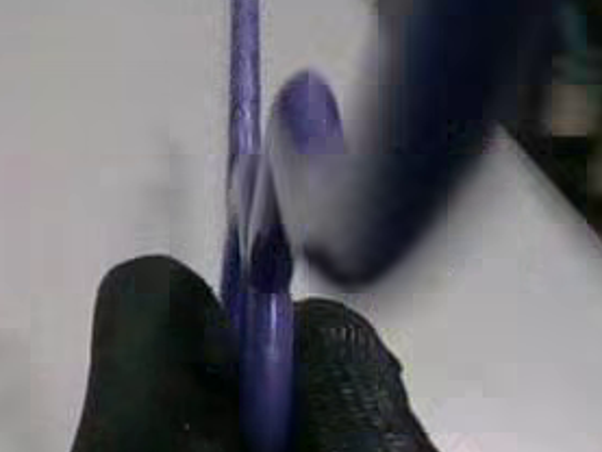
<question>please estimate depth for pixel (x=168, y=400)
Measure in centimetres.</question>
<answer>It's about 6.7 cm away.</answer>
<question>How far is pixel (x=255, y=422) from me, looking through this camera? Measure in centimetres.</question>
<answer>The camera is 7.2 cm from pixel (x=255, y=422).</answer>
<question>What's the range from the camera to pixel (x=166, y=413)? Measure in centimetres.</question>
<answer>The depth is 6.6 cm.</answer>
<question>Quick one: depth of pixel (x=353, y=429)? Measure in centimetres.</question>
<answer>Roughly 6.9 cm.</answer>
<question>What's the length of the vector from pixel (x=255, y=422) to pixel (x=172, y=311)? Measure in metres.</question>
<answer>Just about 0.013 m.</answer>
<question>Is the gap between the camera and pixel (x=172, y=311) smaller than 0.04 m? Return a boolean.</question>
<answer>false</answer>
